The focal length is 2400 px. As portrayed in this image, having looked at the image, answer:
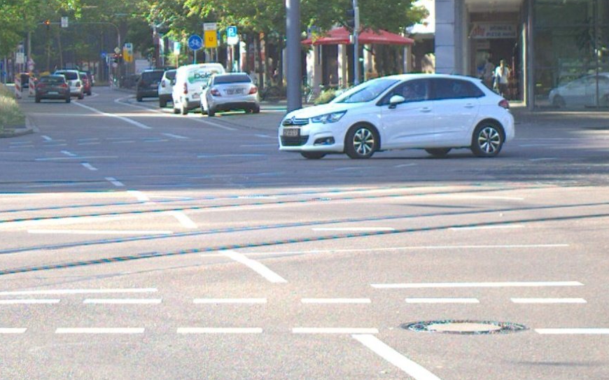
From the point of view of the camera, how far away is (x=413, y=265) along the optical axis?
62.3ft

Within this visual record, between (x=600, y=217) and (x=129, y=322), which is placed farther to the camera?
(x=600, y=217)

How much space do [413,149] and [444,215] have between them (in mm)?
15880

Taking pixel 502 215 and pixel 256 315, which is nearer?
pixel 256 315

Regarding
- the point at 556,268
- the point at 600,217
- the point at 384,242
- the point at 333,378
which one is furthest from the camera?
the point at 600,217

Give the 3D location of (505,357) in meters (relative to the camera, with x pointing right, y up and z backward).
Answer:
(1.09, -0.90, -13.16)

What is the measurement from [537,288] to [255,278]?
2.20 metres

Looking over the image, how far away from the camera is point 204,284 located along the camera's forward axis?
17473 millimetres

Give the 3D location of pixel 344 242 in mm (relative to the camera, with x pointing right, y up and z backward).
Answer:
(359, -473, -21893)

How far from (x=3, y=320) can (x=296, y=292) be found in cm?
270

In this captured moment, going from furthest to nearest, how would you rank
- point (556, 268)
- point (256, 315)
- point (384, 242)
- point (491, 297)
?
point (384, 242) > point (556, 268) > point (491, 297) > point (256, 315)

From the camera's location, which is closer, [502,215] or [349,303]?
[349,303]

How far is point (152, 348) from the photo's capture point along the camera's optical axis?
13.5 metres

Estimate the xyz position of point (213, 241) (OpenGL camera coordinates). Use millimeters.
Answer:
(-812, -465, -21562)

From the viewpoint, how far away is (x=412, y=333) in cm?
1436

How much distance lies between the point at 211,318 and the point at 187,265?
4.15m

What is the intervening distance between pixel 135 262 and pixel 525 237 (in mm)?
3950

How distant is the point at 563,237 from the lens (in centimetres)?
2173

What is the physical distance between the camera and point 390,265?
61.7 ft

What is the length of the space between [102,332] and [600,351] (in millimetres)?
2932

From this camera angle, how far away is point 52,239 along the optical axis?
22.3 m

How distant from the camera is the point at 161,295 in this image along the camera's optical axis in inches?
655

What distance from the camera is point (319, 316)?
15.3 meters
